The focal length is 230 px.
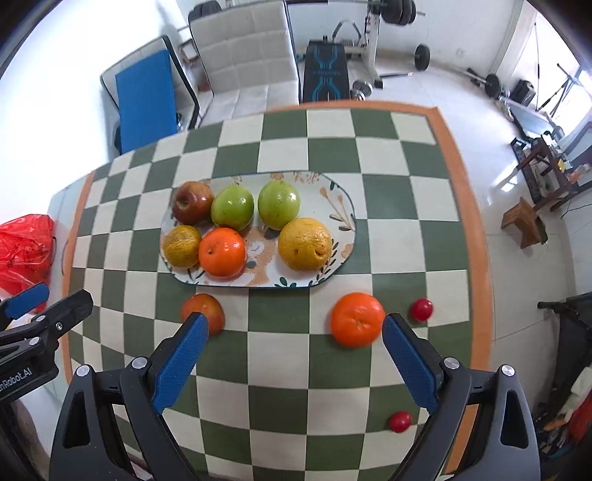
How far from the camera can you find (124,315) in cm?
30.3

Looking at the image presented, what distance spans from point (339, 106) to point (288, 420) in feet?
1.685

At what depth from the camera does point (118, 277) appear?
322 millimetres

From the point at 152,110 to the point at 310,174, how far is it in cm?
85.4

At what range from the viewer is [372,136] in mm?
333

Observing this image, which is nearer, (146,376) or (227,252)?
(146,376)

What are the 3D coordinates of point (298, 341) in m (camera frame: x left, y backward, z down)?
(-0.006, -0.269, 0.112)

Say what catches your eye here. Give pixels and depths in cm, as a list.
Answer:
- plate (343, 206): 28.2 cm

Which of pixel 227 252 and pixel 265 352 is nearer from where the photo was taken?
pixel 227 252

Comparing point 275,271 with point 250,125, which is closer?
point 275,271

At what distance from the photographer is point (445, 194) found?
29.4 centimetres

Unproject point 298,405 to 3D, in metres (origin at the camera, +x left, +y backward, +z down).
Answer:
(-0.005, -0.247, 0.200)

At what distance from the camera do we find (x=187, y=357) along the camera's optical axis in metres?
0.087

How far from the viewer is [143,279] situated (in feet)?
1.032

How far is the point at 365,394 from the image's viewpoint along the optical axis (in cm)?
24.1

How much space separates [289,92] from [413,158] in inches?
27.83

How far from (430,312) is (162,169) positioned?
0.498m

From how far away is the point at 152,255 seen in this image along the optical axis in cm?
32.3
